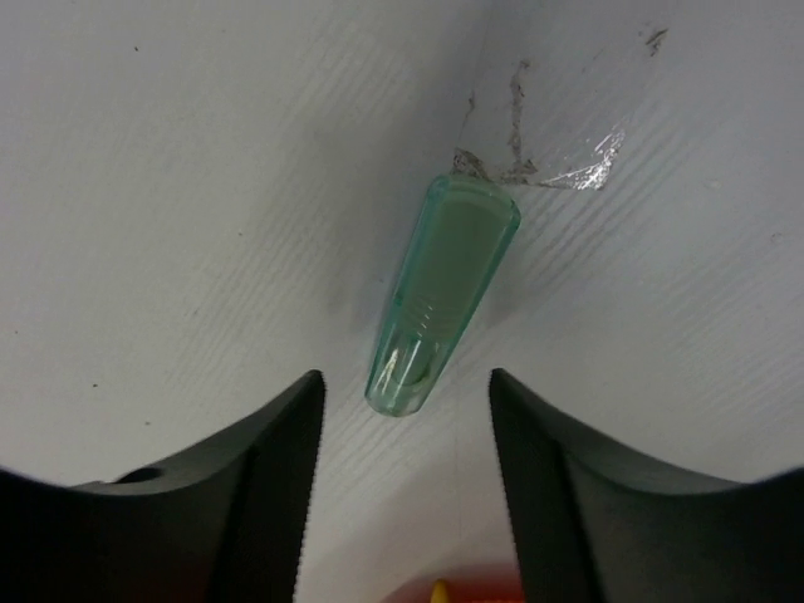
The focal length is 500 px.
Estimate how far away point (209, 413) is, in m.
0.190
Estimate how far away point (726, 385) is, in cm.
17.0
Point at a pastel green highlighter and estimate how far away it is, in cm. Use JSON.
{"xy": [467, 225], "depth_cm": 13.5}
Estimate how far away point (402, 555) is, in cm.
22.3
